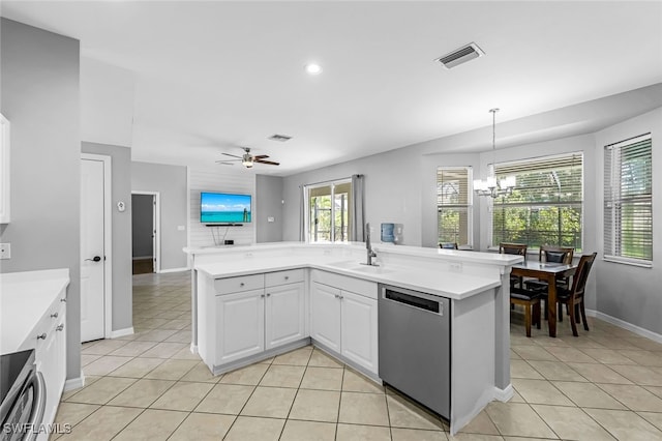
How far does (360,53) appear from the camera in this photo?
97.2 inches

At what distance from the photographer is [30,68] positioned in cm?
210

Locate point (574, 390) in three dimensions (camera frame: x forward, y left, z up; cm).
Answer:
(241, -195, -136)

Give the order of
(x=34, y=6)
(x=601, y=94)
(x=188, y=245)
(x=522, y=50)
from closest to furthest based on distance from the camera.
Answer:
1. (x=34, y=6)
2. (x=522, y=50)
3. (x=601, y=94)
4. (x=188, y=245)

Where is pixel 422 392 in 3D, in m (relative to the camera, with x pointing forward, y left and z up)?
(2.08, -0.63, -1.19)

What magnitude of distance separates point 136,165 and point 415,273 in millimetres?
7187

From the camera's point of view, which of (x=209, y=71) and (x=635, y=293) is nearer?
(x=209, y=71)

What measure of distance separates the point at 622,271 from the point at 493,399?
120 inches

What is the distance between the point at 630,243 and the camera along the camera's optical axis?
3842 mm

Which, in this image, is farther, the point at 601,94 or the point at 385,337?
the point at 601,94

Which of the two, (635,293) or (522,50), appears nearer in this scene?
(522,50)

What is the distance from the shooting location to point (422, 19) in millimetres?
2057

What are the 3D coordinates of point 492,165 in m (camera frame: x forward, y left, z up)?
(5.23, -2.81, 0.96)

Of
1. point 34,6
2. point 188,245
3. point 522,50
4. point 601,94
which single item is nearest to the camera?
point 34,6

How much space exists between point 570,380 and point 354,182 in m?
4.97

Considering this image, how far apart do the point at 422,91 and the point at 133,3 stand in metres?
2.59

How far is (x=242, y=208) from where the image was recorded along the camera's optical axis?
856 centimetres

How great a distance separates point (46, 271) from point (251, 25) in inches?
89.6

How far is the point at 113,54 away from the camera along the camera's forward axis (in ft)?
7.93

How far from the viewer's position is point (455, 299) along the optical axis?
6.21 ft

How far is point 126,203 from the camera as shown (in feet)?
11.7

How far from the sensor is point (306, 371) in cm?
271

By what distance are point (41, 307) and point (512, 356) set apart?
378 cm
